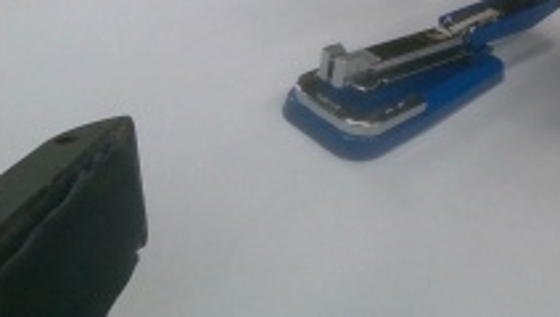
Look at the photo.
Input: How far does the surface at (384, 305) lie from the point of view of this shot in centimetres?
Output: 19.7cm
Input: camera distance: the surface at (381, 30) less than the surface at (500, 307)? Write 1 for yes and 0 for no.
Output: 0
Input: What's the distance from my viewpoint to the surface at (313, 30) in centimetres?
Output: 35.5cm
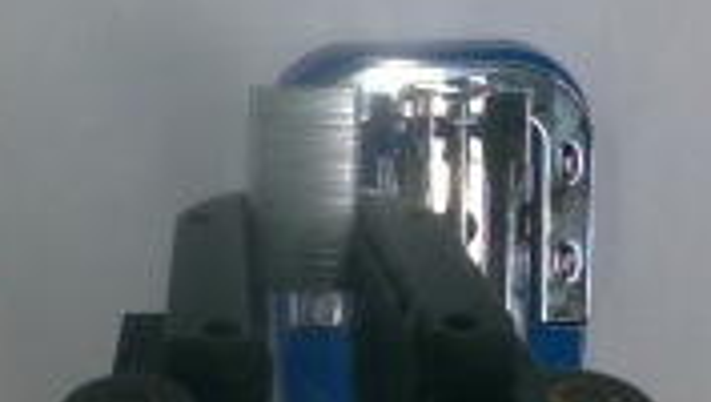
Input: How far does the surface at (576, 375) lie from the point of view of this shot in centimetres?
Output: 7.7cm
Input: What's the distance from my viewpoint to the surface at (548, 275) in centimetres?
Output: 16.0cm
